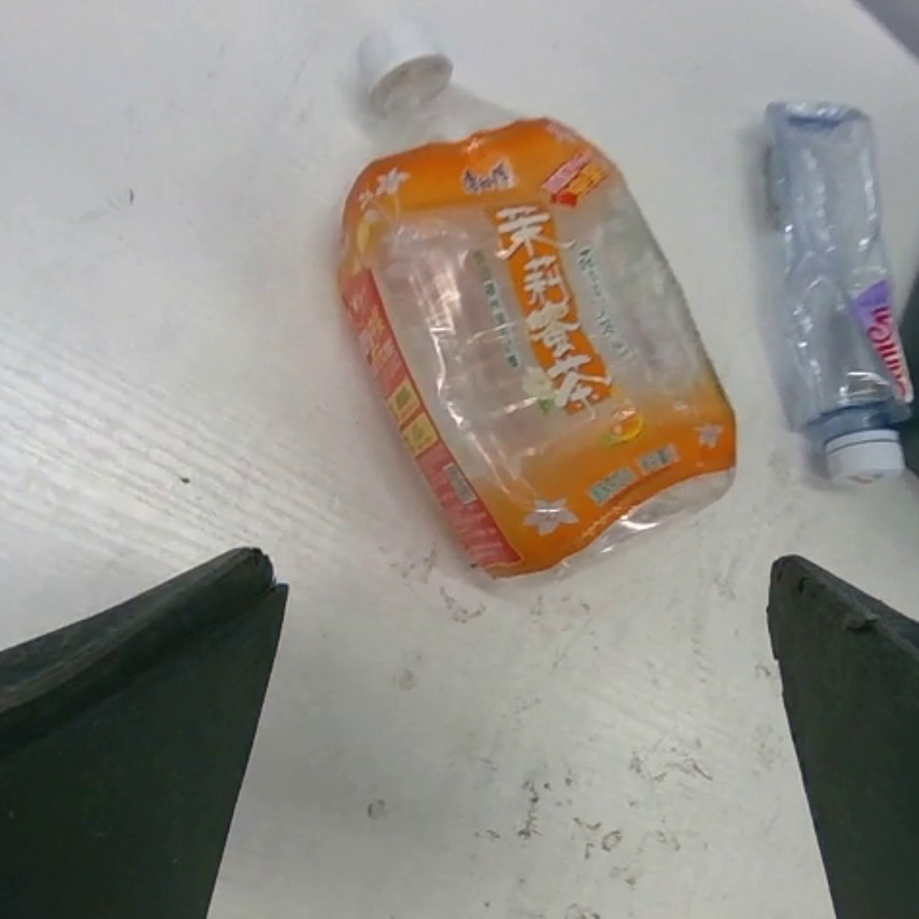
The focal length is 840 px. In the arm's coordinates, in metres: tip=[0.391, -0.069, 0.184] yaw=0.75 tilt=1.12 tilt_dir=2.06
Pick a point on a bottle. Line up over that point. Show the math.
Bottle: pixel (531, 348)
Going straight down, the gripper lands at: (315, 591)
Gap right in the image: about 0.050 m
Gap up in the image: about 0.077 m
Image right, in the arm's axes = (cos(yaw), sin(yaw)) = (cos(0.75), sin(0.75)) = (0.732, 0.682)
Image up, in the arm's axes = (-sin(yaw), cos(yaw)) = (-0.682, 0.732)
Move = gap right * image right + gap up * image up = 0.050 * (0.732, 0.682) + 0.077 * (-0.682, 0.732) = (-0.016, 0.090) m
Goal = tip + move = (0.391, -0.069) + (-0.016, 0.090) = (0.375, 0.021) m
Length of the move = sqrt((-0.016)^2 + 0.090^2) = 0.091 m
Lined up before moving (within 0.02 m)? 0.091 >= 0.02, so no
